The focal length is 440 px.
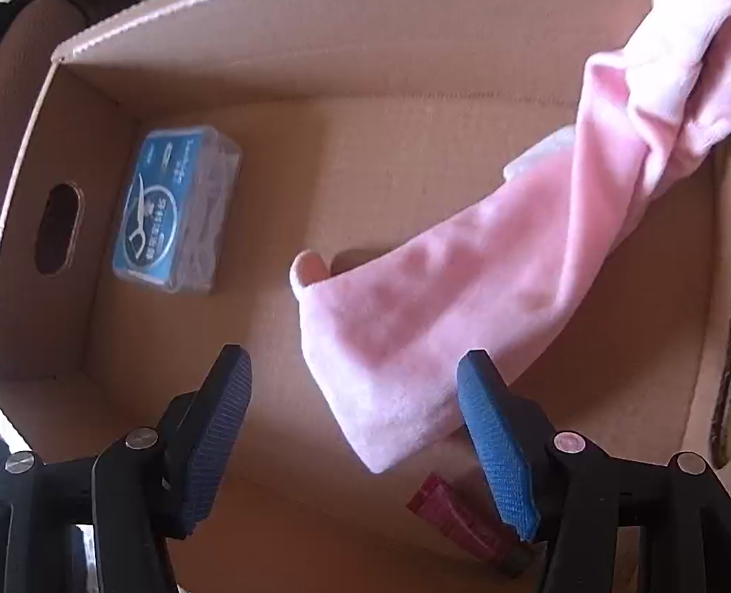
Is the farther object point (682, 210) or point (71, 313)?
point (71, 313)

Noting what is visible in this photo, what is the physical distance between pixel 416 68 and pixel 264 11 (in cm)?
6.5

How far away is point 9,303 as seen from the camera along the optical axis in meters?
0.21

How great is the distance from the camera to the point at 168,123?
251 millimetres

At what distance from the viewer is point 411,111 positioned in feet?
0.61

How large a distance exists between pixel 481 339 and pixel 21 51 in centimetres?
79.9

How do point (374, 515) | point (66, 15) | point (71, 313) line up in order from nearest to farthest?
point (374, 515) < point (71, 313) < point (66, 15)

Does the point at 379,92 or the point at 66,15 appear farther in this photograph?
the point at 66,15

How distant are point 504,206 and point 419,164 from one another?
2.40 inches

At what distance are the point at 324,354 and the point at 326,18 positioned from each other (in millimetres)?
123

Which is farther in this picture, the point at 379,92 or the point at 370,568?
the point at 379,92

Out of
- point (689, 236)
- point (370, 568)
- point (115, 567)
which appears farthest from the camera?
point (370, 568)

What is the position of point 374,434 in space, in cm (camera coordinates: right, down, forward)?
(0.3, 4.9, 15.0)

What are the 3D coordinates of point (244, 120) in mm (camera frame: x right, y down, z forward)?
(-69, -98, 227)

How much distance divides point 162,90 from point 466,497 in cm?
26.2

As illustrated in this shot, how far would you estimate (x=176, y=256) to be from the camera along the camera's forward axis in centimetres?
20.1

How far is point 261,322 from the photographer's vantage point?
214 millimetres

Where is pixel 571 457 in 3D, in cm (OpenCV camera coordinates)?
(3.8, 3.1, 7.2)

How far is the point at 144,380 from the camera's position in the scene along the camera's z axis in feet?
0.81

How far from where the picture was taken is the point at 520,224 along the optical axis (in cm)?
13.6

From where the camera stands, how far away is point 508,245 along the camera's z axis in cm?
13.7

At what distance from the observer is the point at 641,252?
14.4 centimetres

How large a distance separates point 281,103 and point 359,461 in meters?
0.18
